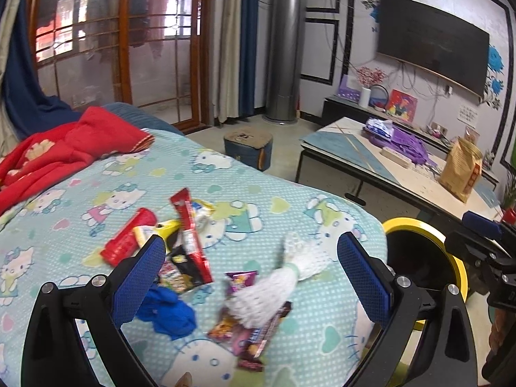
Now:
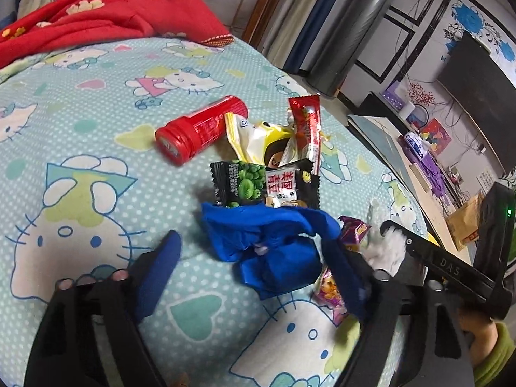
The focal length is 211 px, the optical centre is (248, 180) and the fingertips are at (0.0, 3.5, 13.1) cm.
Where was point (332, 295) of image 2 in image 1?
[222, 334]
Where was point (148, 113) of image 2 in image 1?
[97, 238]
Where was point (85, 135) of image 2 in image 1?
[67, 264]
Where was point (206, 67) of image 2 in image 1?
[135, 177]
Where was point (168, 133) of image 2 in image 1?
[106, 253]
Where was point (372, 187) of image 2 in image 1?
[290, 223]
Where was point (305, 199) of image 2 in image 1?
[188, 273]
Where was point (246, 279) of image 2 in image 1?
[158, 330]
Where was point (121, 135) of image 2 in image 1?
[86, 259]
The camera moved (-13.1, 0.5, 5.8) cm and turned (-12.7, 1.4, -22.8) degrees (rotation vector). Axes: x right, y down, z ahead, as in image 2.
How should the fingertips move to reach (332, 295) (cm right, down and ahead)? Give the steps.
Same point in image 1: (222, 334)
Lens distortion: too large to triangulate
Depth: about 12.2 cm
Right of the camera: about 5.9 cm
Down from the camera: about 8.0 cm
Offset = (right, down, depth) - fingertips = (5.9, 8.0, 12.2) - (0.0, 3.5, 13.1) = (5.9, 4.5, -0.9) cm
Between the fingers? no
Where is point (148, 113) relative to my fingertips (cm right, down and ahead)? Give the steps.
Same point in image 1: (97, 238)
Lens distortion: too large to triangulate
Depth: about 17.7 cm
Right of the camera: about -9.5 cm
Down from the camera: about -6.4 cm
Offset = (right, down, depth) - fingertips = (-9.5, -6.4, 17.7) - (0.0, 3.5, 13.1) = (-9.5, -9.9, 4.6) cm
Between the fingers? no
